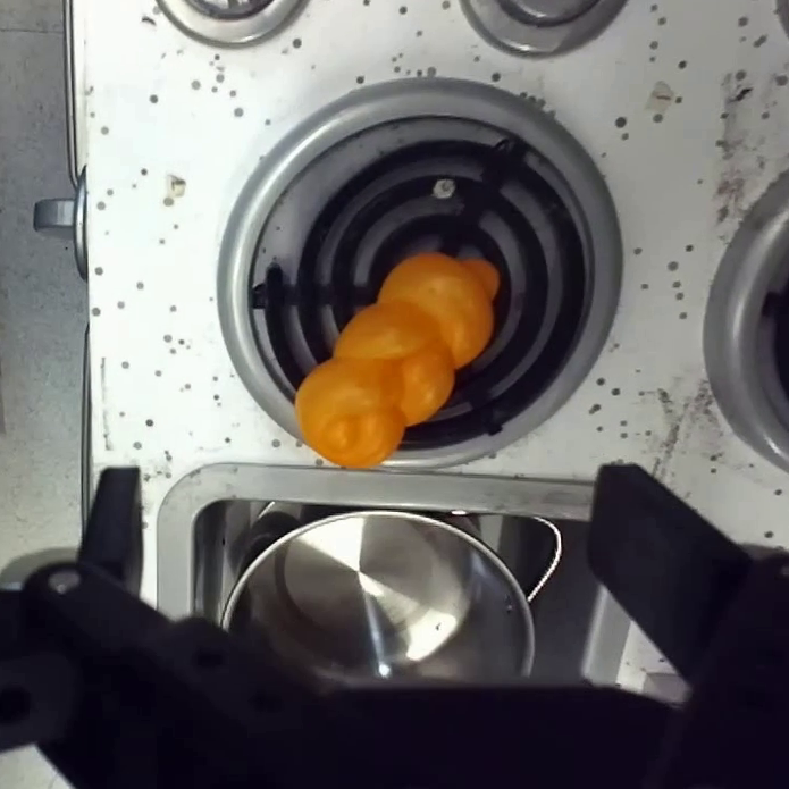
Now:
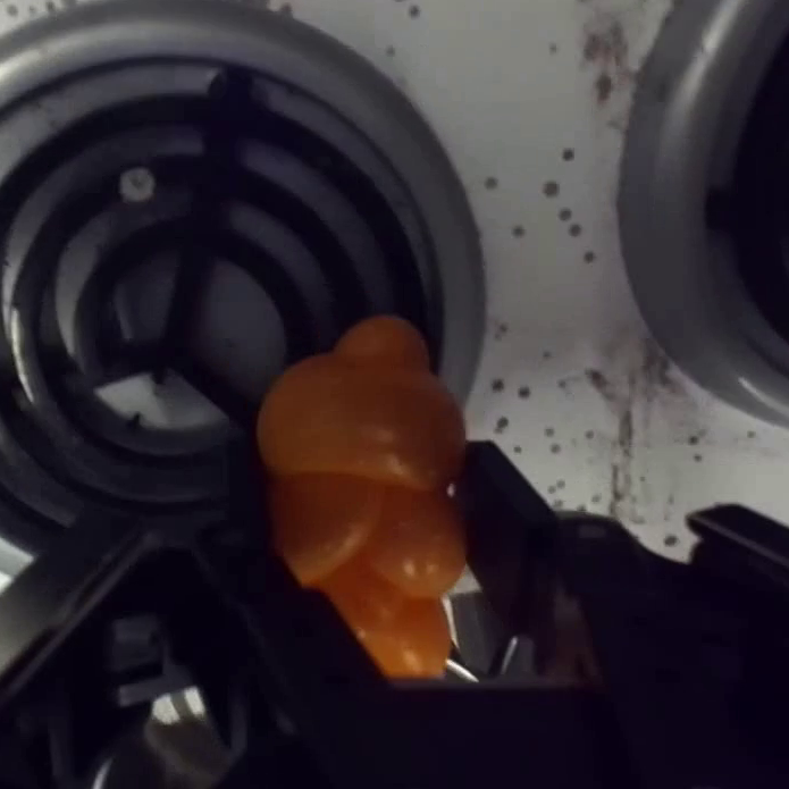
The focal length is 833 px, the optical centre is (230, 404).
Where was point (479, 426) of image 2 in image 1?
[580, 404]
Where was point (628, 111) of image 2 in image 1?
[733, 232]
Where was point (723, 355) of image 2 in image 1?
[749, 400]
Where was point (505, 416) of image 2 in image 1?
[599, 403]
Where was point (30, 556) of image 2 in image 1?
[283, 396]
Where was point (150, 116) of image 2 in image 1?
[459, 153]
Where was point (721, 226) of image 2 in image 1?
[770, 317]
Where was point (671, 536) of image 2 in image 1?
hidden
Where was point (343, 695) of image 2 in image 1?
on the gripper
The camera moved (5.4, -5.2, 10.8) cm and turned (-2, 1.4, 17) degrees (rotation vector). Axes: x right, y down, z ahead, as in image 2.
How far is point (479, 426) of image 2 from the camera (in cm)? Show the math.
In image 1: (580, 404)
Lens distortion: small
With the camera's turn undone = (580, 404) rotated by (2, -1.4, -17) degrees = (538, 277)
Disparity in y = 277 - 426 = -149 px
Pixels from centre = 277 - 404 = -127 px
Depth = (focal length * move down - pixels from centre * move ahead) / disparity = (833 * (-5.2) - (-127) * 10.8) / (-149) = (-4331.6 - (-1371.6)) / (-149) = -2960 / (-149) = 19.9 cm
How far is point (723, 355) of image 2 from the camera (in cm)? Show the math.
In image 1: (749, 400)
Lens distortion: small
With the camera's turn undone = (749, 400) rotated by (2, -1.4, -17) degrees = (696, 225)
Disparity in y = 225 - 355 = -130 px
Pixels from centre = 225 - 404 = -179 px
Depth = (focal length * move down - pixels from centre * move ahead) / disparity = (833 * (-5.2) - (-179) * 10.8) / (-130) = (-4331.6 - (-1933.2)) / (-130) = -2398.4 / (-130) = 18.4 cm
